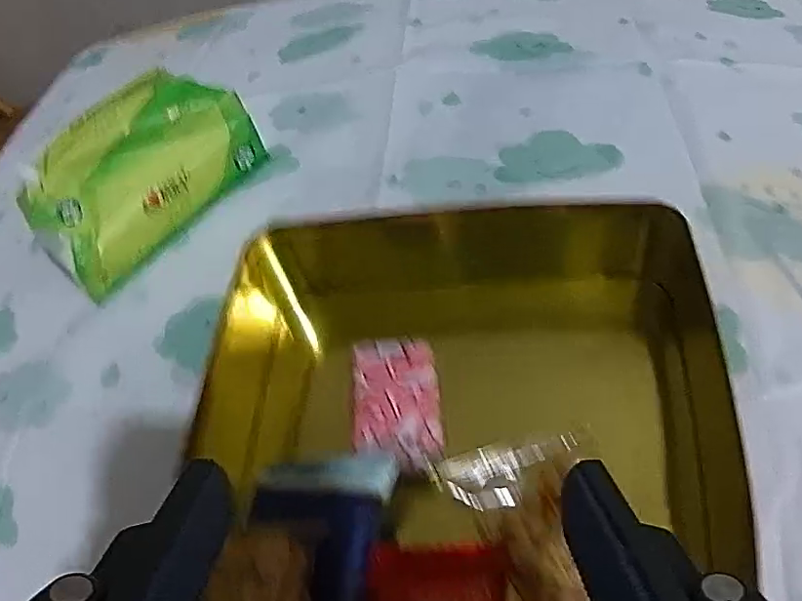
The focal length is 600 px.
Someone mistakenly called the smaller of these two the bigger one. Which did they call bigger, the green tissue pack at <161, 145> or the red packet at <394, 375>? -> The red packet
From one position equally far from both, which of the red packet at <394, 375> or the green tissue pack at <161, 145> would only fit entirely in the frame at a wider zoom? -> The green tissue pack
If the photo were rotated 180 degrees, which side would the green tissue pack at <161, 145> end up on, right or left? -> Right
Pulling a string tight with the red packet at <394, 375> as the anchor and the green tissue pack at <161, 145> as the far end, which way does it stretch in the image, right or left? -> Left
